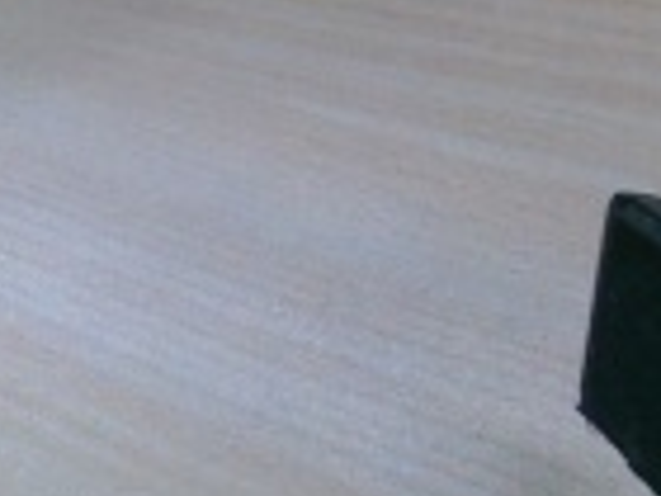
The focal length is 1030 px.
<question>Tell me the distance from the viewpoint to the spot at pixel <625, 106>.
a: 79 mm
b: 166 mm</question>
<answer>b</answer>
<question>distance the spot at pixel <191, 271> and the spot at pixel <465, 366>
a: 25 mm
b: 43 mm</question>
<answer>b</answer>
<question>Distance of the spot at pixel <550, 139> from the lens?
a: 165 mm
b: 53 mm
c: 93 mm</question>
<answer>a</answer>
